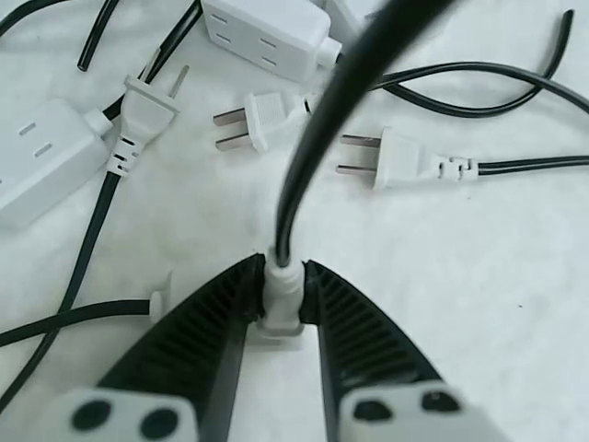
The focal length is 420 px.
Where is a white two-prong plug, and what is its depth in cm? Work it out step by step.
Location: (148, 110)
Opposite edges: (122, 114), (168, 124)
Size in pixels = sqrt((168 - 122)^2 + (124 - 114)^2) = 47 px
Actual size: about 1.8 cm
Depth = focal length * actual size / size in pixels = 420 * 1.8 / 47 = 16.1 cm
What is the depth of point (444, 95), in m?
0.174
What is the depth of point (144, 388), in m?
0.080
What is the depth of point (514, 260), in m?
0.157
